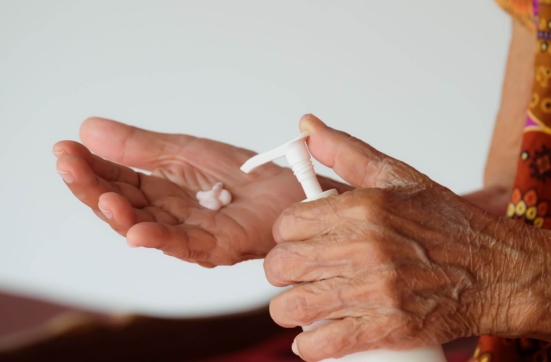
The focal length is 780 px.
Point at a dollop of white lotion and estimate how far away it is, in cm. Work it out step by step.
Pixel: (214, 197)
Edges: (197, 199), (231, 194)
Size in the image = √((231 − 197)² + (199 − 194)²) = 34 px
Physical size ≈ 1.9 cm
Depth = focal length × physical size / size in the image = 780 × 1.9 / 34 = 43.6 cm
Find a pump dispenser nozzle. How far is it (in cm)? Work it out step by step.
Pixel: (296, 165)
Edges: (265, 151), (335, 190)
Size in the image = √((335 − 265)² + (190 − 151)²) = 80 px
Physical size ≈ 3.9 cm
Depth = focal length × physical size / size in the image = 780 × 3.9 / 80 = 38.0 cm
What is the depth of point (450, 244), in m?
0.37
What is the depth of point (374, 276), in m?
0.35
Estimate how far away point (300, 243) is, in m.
0.36
